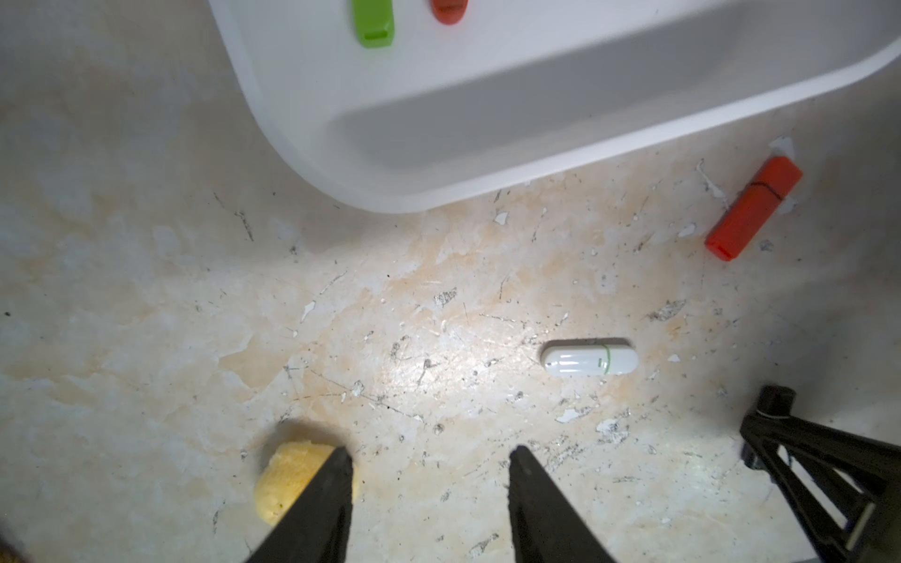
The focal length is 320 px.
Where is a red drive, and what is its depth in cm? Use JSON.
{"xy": [780, 174], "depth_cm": 17.0}
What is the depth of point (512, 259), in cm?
18.2
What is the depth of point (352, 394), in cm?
19.7
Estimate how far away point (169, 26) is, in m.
0.151
